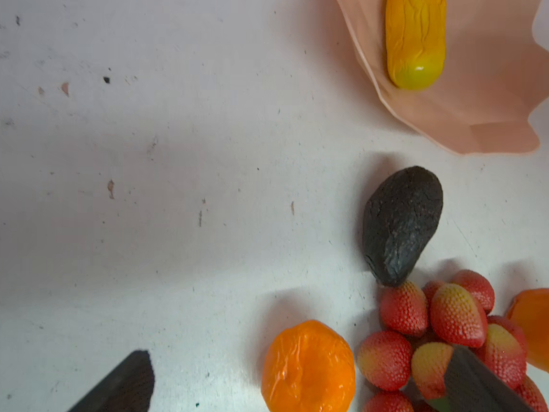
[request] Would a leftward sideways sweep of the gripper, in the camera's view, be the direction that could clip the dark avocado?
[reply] no
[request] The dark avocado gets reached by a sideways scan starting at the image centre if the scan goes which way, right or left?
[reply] right
